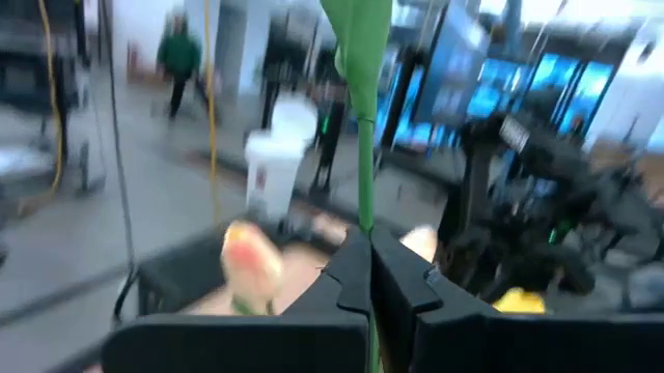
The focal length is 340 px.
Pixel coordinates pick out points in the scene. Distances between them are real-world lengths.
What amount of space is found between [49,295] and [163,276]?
1063 mm

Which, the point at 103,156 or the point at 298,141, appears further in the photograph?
the point at 103,156

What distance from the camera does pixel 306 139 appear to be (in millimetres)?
2893

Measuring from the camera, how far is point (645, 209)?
0.357 m

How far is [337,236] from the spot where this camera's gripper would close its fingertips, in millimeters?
774

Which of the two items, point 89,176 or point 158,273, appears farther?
point 89,176

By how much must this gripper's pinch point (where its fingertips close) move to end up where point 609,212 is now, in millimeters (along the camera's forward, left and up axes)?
(245, -283, -5)

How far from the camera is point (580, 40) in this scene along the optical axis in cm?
377.0

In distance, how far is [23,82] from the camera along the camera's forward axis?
2.356m

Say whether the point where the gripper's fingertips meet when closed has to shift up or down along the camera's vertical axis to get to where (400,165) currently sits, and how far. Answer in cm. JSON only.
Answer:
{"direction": "up", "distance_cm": 11.6}

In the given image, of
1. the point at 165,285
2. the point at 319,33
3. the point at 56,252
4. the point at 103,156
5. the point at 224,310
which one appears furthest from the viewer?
the point at 319,33

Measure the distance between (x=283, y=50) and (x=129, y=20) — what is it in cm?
249.3

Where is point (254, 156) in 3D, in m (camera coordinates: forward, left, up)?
(2.726, 0.649, 0.268)

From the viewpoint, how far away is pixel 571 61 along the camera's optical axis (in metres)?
3.794

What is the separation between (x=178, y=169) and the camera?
3.341 meters

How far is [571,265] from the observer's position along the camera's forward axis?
341mm

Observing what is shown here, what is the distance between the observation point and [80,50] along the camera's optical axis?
227.4 cm

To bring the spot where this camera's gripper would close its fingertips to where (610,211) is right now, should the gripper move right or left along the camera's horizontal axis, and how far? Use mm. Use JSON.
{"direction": "right", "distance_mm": 284}

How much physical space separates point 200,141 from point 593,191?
444.0 centimetres

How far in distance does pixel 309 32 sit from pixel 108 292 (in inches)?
151.11

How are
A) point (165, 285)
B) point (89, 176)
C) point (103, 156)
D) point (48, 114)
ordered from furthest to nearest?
point (103, 156)
point (89, 176)
point (48, 114)
point (165, 285)

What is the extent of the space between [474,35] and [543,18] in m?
3.325

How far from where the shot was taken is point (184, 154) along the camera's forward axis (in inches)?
147.05

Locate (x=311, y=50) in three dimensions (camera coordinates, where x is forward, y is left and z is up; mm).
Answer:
(4220, 289, 1763)

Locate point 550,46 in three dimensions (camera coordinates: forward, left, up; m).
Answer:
(3.855, -2.502, 1.672)

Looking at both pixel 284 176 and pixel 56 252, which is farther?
pixel 284 176

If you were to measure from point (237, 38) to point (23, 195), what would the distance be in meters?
3.395
